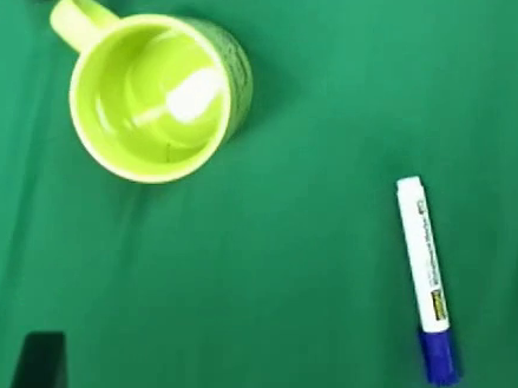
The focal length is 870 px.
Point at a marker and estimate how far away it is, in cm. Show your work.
Location: (428, 278)
Edges: (408, 177), (444, 386)
Size in pixels = sqrt((444 - 408)^2 + (386 - 177)^2) = 212 px
Physical size: about 13.0 cm
Depth = focal length * physical size / size in pixels = 870 * 13.0 / 212 = 53.3 cm
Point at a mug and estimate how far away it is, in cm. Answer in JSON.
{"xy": [155, 97], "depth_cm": 53.5}
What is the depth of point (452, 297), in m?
0.525
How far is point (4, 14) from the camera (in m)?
0.556
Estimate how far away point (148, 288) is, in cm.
57.9
